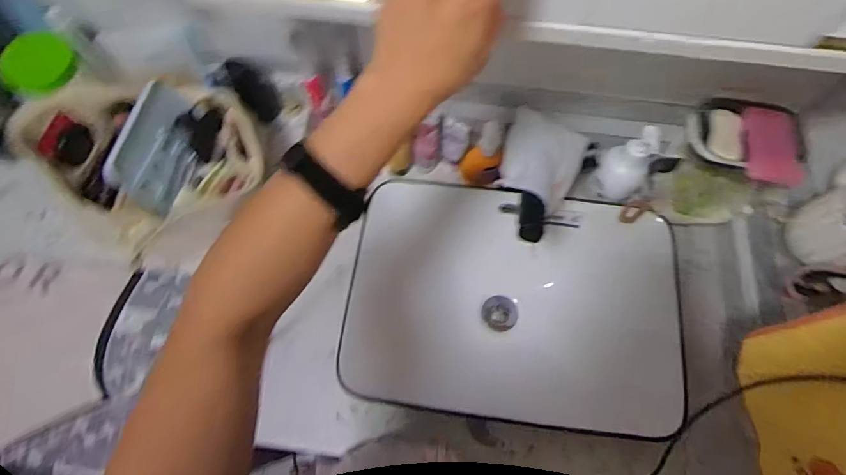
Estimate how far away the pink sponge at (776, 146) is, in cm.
52.1
